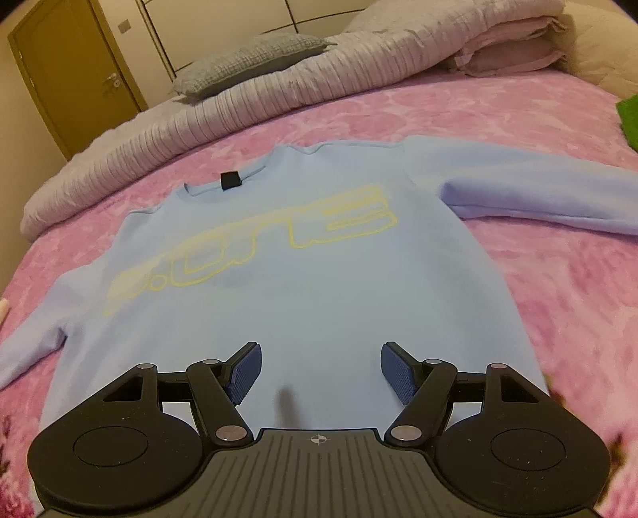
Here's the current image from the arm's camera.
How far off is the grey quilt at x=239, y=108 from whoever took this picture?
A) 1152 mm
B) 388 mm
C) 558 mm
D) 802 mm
C)
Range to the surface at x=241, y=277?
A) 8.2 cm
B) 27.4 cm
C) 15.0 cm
B)
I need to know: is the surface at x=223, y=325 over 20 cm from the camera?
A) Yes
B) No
A)
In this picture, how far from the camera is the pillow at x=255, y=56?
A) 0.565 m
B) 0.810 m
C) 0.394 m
A)
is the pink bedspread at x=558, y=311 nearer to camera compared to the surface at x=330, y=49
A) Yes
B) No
A)
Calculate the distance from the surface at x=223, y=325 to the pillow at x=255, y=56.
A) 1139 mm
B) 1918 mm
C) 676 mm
C)
